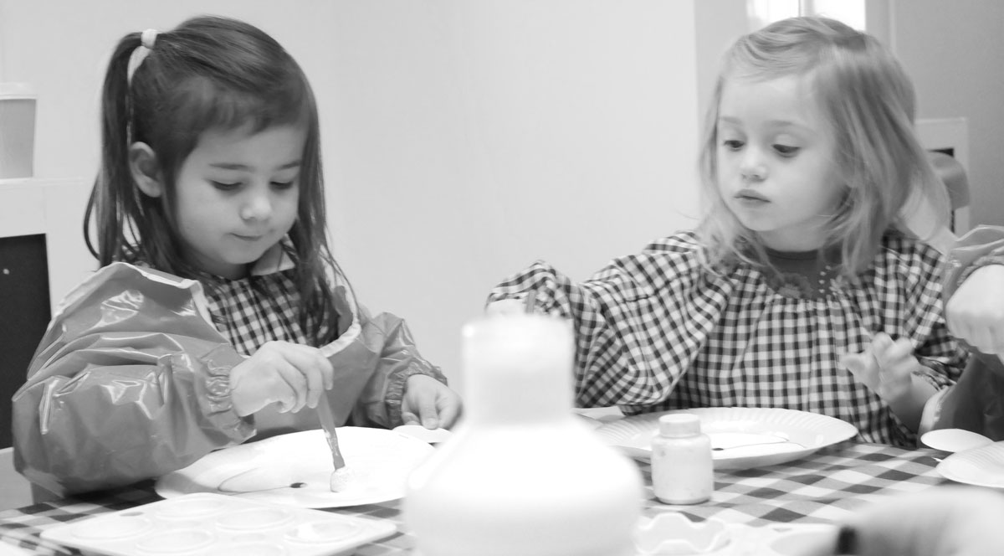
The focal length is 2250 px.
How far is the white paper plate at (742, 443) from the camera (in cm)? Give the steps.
Edge pixels: (597, 431), (857, 431)
Actual size ≈ 17.8 cm
Size in pixels = 857 - 597 = 260 px
Depth = focal length * actual size / size in pixels = 2250 * 17.8 / 260 = 154.0 cm
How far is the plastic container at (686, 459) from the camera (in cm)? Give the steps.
Edge pixels: (682, 413), (682, 505)
Actual size ≈ 5.7 cm
Size in pixels = 505 - 413 = 92 px
Depth = focal length * actual size / size in pixels = 2250 * 5.7 / 92 = 139.4 cm
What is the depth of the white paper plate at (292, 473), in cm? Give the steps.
Edge pixels: (156, 484), (426, 458)
Actual size ≈ 17.9 cm
Size in pixels = sqrt((426 - 156)^2 + (484 - 458)^2) = 271 px
Depth = focal length * actual size / size in pixels = 2250 * 17.9 / 271 = 148.6 cm
